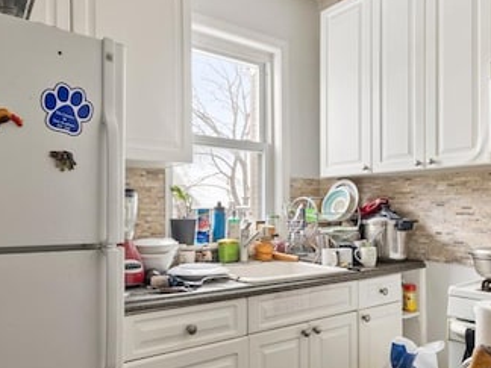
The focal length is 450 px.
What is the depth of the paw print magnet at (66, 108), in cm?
110.8
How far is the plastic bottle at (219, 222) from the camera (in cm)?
239.8
